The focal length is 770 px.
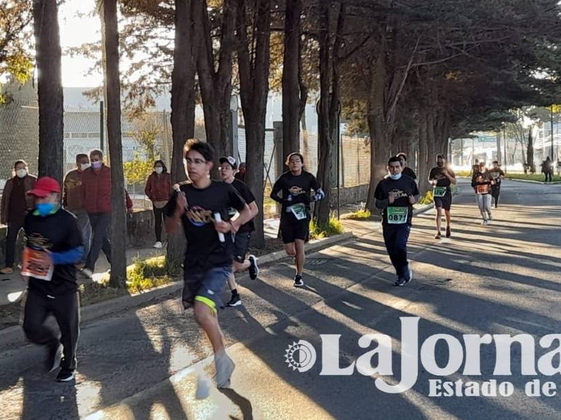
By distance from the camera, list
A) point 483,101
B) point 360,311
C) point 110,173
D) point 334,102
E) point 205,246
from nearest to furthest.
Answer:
point 205,246 < point 360,311 < point 110,173 < point 334,102 < point 483,101

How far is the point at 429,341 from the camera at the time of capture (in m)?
7.23

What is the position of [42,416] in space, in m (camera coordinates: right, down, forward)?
(-1.67, 1.45, 5.43)

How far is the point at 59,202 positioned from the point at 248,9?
35.5 ft

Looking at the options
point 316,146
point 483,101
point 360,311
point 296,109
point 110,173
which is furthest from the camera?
point 483,101

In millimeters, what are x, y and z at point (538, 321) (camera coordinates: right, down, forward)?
(2707, 1174, 8031)

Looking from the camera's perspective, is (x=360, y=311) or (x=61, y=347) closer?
(x=61, y=347)

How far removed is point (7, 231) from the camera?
1227 cm

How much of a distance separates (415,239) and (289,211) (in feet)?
25.8

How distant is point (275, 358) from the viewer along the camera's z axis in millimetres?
6870

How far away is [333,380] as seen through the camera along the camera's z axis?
6093 mm

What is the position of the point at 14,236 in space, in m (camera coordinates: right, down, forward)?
(-4.22, 0.42, 12.29)

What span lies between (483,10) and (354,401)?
16.2 meters

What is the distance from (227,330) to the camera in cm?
815

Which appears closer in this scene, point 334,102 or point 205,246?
point 205,246

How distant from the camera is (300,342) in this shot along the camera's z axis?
7.44 meters

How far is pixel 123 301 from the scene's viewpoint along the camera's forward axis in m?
9.87

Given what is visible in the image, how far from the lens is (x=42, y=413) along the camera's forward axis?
550 cm

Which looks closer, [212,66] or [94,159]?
[94,159]

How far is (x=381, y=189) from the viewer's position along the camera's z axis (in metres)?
10.9

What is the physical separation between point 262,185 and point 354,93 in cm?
1889

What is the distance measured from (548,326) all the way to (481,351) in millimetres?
1323

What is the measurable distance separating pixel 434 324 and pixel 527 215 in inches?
707
